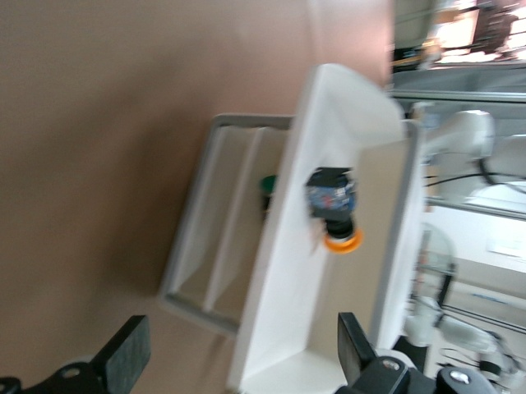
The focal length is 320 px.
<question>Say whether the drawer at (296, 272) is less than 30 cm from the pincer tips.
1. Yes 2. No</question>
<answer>1.</answer>
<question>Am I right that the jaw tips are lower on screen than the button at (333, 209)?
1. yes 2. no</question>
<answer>1.</answer>
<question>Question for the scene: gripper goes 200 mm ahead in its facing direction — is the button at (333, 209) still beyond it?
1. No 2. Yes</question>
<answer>1.</answer>
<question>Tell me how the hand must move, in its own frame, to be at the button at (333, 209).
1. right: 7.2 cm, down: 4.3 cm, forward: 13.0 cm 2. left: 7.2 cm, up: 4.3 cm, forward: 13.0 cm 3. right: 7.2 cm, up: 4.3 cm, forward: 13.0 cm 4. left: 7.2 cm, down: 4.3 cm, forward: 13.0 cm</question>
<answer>3.</answer>
